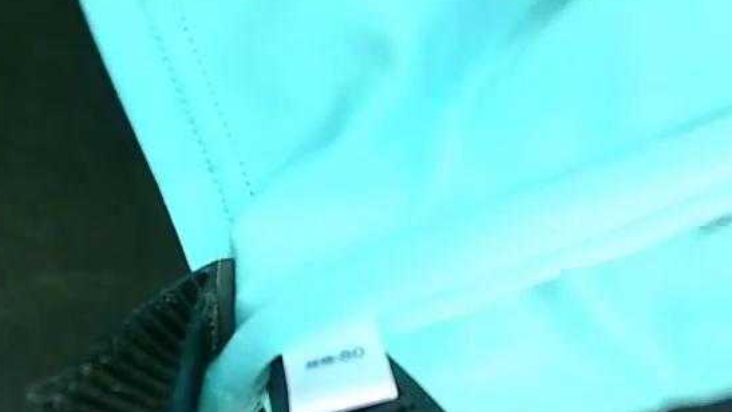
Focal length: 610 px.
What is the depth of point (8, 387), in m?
0.185
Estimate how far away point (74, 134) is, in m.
0.155
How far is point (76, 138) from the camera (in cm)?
15.6
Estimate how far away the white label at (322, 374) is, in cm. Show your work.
True span ≈ 1.7 cm
Endpoints: (286, 384), (386, 359)
Span in the image = √((386 − 286)² + (384 − 359)²) = 103 px
Depth = focal length × true span / span in the image = 610 × 1.7 / 103 = 10.1 cm
